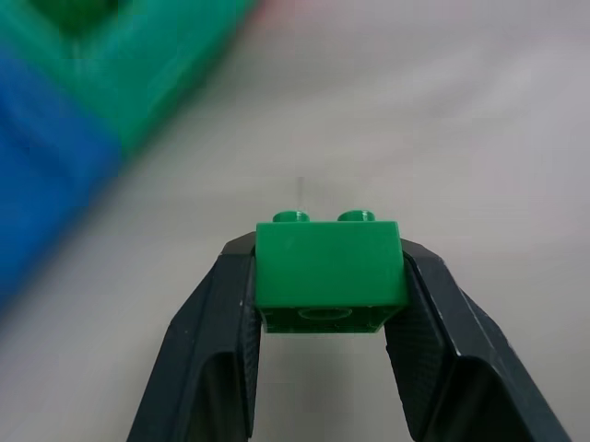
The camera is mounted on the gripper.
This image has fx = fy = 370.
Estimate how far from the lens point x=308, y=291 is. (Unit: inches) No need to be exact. 3 inches, roughly.
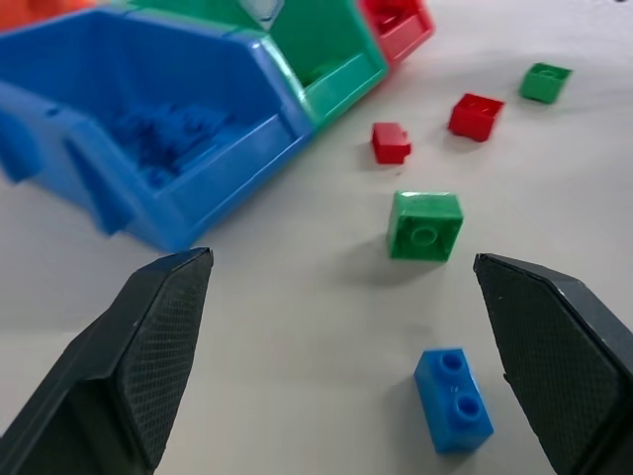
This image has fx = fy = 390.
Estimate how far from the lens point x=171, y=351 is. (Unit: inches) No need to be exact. 3 inches, roughly.
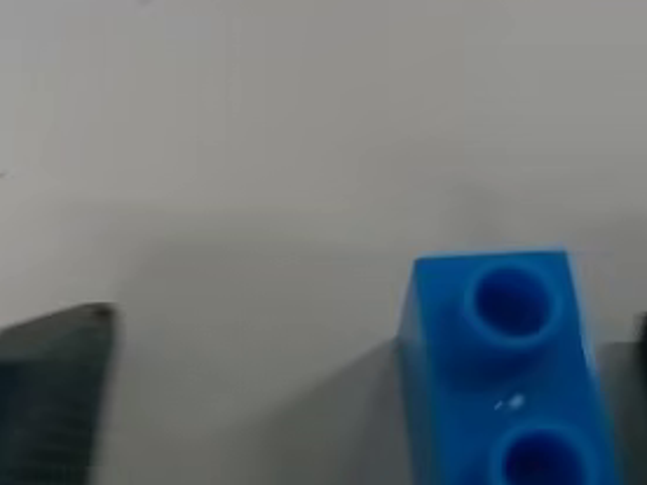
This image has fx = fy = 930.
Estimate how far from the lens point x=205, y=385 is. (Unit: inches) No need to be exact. 4 inches, roughly.
